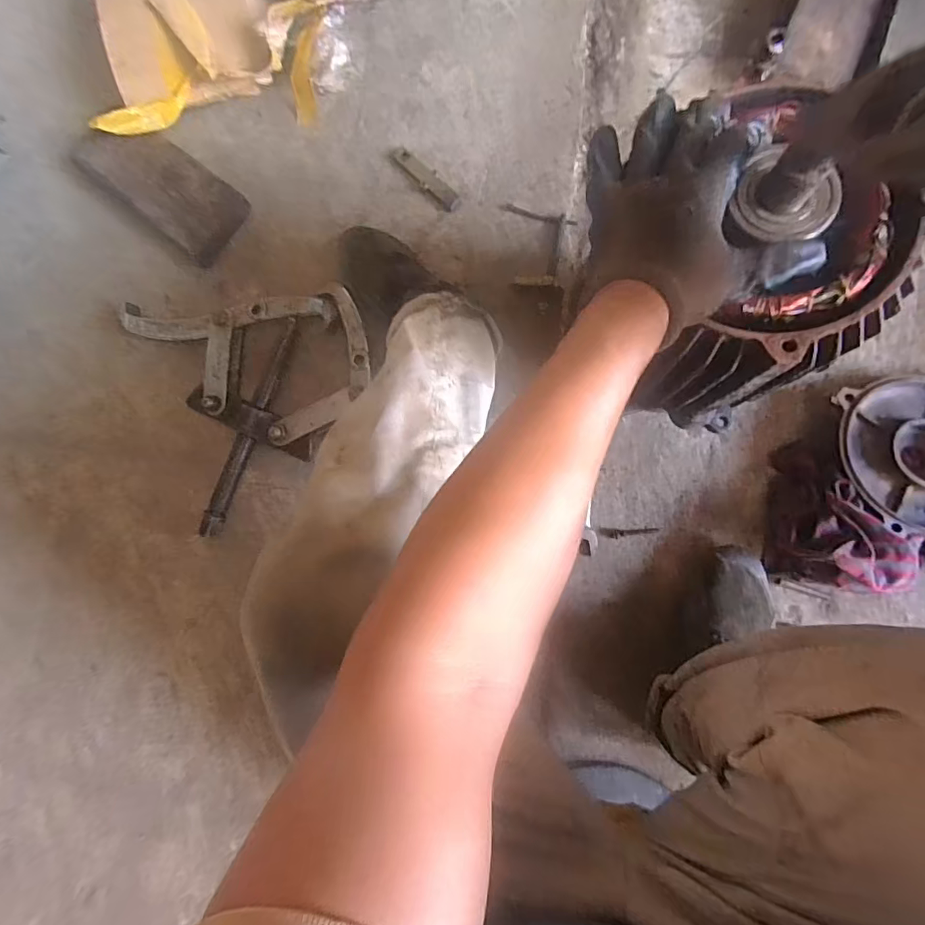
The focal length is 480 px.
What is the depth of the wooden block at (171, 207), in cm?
75.2
